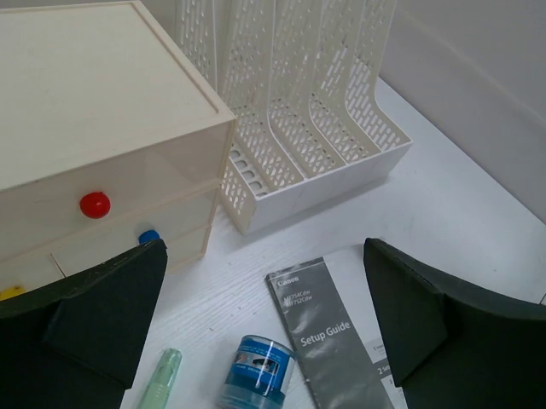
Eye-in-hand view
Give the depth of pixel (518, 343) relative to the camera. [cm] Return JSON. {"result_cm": 5}
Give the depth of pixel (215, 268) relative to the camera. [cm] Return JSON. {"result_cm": 44}
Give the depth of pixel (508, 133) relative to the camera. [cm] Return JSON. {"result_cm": 67}
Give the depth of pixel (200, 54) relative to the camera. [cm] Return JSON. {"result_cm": 49}
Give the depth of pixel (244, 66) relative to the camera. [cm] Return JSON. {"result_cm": 55}
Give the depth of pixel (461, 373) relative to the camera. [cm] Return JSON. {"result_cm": 7}
